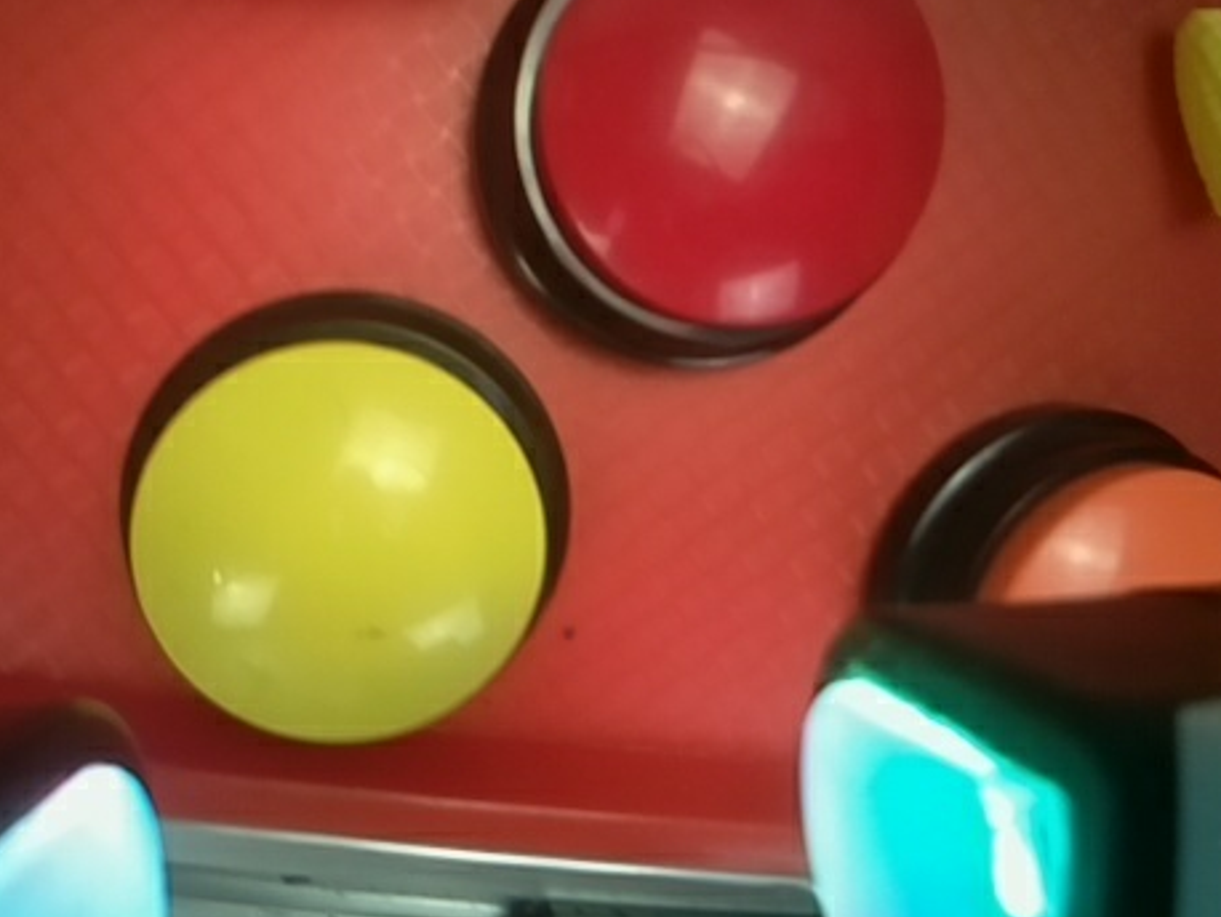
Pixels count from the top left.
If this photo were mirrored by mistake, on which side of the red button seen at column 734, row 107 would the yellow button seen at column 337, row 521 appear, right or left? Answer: right
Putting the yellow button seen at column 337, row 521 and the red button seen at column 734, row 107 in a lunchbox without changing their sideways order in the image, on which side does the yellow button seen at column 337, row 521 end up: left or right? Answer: left
